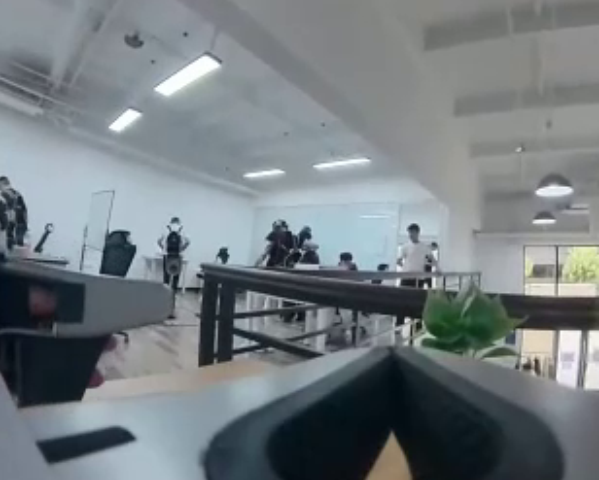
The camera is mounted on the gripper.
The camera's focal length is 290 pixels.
The spot at (127, 96) sits 5.12 m from the camera.
In this image, the depth of the spot at (389, 241) is roughly 5.18 m.
From where the picture was taken, the spot at (500, 236) is about 4.76 m away.
The z-distance from the camera to the spot at (327, 253) is 5.87 m.
Seen from the camera, the spot at (430, 236) lies at a depth of 4.78 m.
The spot at (510, 278) has a depth from the camera of 4.58 m.
From where the picture was taken, the spot at (436, 63) is about 3.02 m away.
